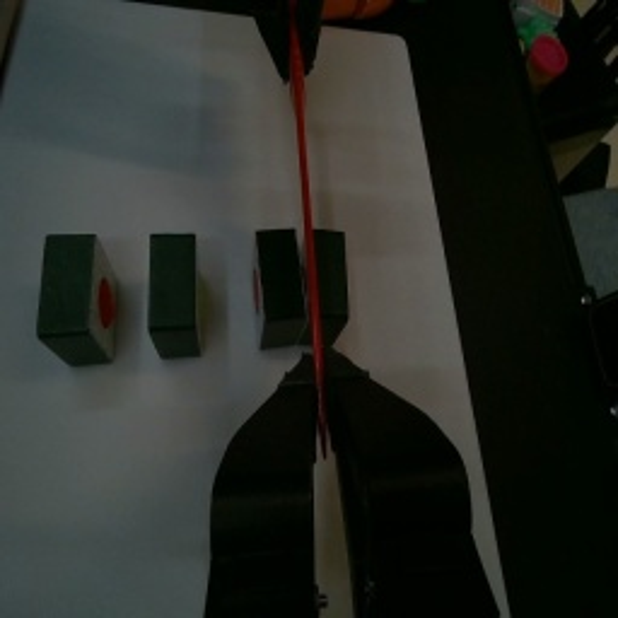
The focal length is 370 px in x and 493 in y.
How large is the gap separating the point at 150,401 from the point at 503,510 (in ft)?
0.564

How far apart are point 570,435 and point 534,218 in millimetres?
99

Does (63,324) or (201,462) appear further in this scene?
(201,462)

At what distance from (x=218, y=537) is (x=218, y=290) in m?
0.125

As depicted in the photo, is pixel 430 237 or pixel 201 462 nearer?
pixel 201 462

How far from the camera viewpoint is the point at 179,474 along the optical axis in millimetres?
161

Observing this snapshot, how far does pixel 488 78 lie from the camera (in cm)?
25.5

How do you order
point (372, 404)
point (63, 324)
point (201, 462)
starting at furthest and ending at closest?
point (201, 462), point (63, 324), point (372, 404)

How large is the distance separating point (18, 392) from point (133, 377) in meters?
0.047

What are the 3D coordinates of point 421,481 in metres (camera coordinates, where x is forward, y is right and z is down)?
(0.072, 0.022, 0.024)

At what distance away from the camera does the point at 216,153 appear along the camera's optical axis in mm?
205

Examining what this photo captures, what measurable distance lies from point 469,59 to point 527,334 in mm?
150

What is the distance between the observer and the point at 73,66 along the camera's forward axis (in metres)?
0.205

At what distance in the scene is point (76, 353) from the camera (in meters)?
0.152

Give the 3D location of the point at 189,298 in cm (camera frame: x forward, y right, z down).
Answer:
(14.8, -4.8, -0.5)

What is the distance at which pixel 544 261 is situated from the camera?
0.222 metres

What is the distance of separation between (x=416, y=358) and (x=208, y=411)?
10.5 centimetres

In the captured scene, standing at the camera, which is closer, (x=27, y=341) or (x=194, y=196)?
(x=27, y=341)

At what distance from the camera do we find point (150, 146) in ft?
0.655

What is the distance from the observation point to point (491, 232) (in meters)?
0.221

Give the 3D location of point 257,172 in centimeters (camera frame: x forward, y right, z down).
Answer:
(20.6, -2.9, -6.0)

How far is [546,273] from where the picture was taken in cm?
22.0

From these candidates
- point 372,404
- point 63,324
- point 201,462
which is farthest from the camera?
point 201,462
